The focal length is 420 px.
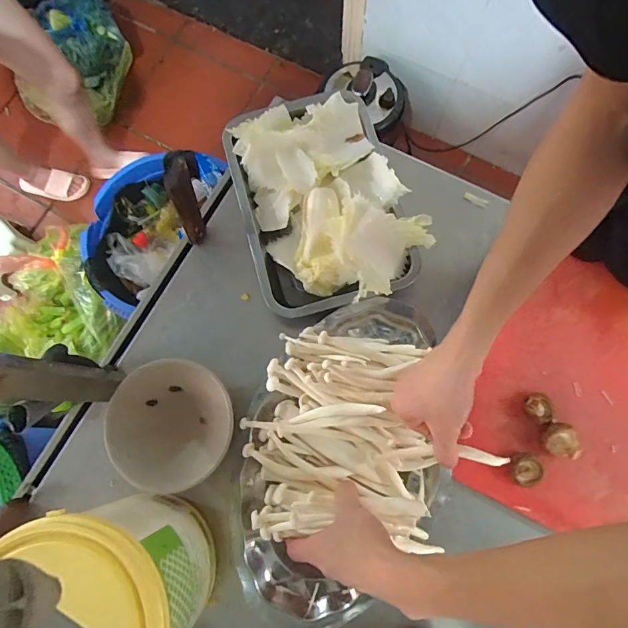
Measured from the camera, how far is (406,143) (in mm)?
1380

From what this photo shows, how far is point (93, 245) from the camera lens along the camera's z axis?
1.01 m

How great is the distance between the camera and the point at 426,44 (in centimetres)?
118.8

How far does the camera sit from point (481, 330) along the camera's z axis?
1.200ft

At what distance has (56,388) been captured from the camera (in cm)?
40.3

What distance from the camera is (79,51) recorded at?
139.7 centimetres

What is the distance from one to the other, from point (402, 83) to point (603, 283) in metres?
0.99

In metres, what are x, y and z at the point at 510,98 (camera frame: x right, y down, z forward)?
(0.600, -0.656, 1.273)

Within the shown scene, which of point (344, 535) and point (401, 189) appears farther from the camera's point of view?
point (401, 189)

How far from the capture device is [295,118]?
577 mm

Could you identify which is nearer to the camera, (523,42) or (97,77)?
(523,42)

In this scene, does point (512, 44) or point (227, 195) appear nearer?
point (227, 195)

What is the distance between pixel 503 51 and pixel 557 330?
1018 millimetres

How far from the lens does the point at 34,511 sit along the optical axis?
51.7 centimetres

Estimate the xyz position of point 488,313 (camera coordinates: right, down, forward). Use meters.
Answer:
(0.152, 0.000, 0.363)

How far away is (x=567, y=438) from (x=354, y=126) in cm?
47.8

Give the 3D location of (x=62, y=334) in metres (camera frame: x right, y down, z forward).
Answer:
(-0.763, 0.063, 1.263)

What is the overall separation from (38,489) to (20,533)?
0.22 meters

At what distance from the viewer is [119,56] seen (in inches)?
58.50

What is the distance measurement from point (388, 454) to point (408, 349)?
12.5cm

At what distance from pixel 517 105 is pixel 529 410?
1.15 m

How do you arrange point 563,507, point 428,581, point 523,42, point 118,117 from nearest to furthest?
point 428,581, point 563,507, point 523,42, point 118,117

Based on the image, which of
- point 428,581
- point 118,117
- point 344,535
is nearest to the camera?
point 428,581
